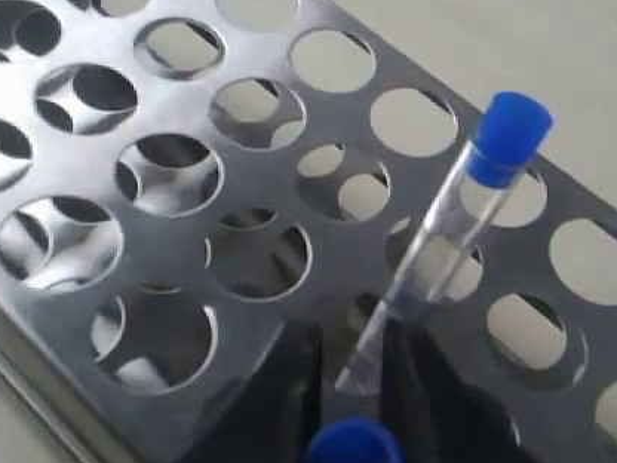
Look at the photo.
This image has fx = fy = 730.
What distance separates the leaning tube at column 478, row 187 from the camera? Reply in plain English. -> 13.7 cm or so.
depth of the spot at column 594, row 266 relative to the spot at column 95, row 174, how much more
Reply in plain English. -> My estimate is 11.4 cm.
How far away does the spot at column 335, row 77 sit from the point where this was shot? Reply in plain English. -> Estimated at 29.7 cm.
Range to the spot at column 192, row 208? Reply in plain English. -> That's 15.6 cm.
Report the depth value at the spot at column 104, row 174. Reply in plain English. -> 15.2 cm, roughly.
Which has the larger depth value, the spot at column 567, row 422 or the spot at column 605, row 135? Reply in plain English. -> The spot at column 605, row 135, I'd say.
